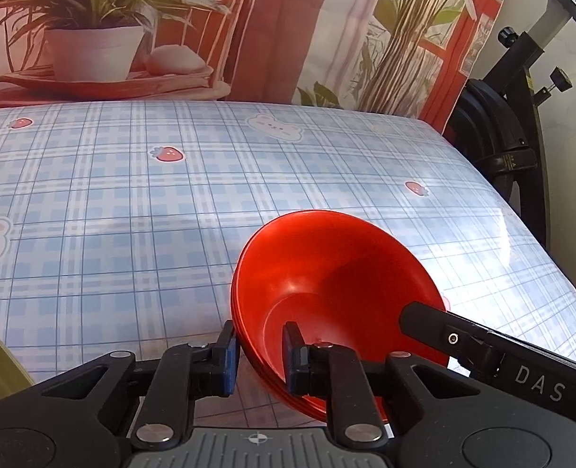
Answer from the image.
(1) The red bowls at (336, 284) and the spot at pixel (46, 390): distance in inches?
Solution: 6.8 inches.
(2) Say how far the spot at pixel (234, 136) is from the spot at pixel (110, 52). Use inches.
Solution: 9.5 inches.
(3) Can you tell me whether the exercise bike at (516, 114) or the counter at (85, 208) is closer to the camera?
Solution: The counter.
(4) Along the viewing direction, how far away is the red bowls at (336, 284) in inches?
Solution: 8.3 inches.
(5) Check whether the distance from the camera to the spot at pixel (274, 304) is below 10 inches.
Solution: Yes.
(6) What depth does the camera see the spot at pixel (413, 390) at in inches?
Solution: 2.9 inches.
(7) Depth estimate for the spot at pixel (110, 52), please. Use inches.
Solution: 15.8 inches.
(8) Looking at this photo, is the spot at pixel (119, 123) farther from the camera than the spot at pixel (46, 390)?
Solution: Yes.
